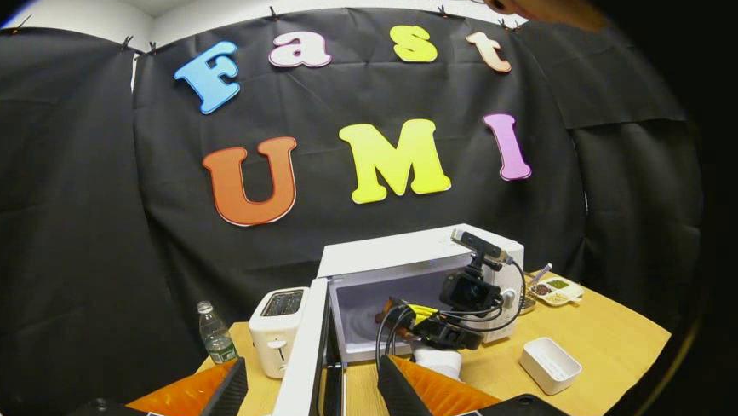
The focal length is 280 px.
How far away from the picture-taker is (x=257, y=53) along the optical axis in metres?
0.80

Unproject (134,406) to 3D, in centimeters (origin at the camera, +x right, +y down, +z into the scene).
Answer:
(-8.8, 8.6, 4.7)

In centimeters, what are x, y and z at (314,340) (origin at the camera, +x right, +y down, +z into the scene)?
(-5.2, 15.4, 24.4)

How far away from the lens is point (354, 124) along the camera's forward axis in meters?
0.87

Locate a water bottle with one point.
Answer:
(216, 333)

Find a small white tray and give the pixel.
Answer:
[550,363]

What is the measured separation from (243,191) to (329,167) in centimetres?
28.2

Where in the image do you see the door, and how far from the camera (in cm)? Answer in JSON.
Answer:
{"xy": [309, 383], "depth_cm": 17.1}

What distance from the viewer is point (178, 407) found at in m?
0.06

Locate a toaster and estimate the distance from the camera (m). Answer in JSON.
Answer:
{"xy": [278, 329], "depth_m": 0.423}

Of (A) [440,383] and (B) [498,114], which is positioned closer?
(A) [440,383]

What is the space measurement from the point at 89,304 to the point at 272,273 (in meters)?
0.59

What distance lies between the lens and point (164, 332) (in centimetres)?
59.9

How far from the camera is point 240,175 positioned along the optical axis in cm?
77.7

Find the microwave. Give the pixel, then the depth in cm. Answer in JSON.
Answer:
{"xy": [423, 260], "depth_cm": 46.4}

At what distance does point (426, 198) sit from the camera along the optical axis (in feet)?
2.96

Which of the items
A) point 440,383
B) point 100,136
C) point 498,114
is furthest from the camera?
point 498,114

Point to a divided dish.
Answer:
[556, 290]

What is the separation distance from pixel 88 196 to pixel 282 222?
2.051 ft

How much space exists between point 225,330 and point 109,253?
479 mm

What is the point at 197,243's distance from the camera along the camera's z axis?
28.52 inches

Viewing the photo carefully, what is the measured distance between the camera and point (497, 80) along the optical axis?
3.140 feet

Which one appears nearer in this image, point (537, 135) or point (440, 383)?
point (440, 383)
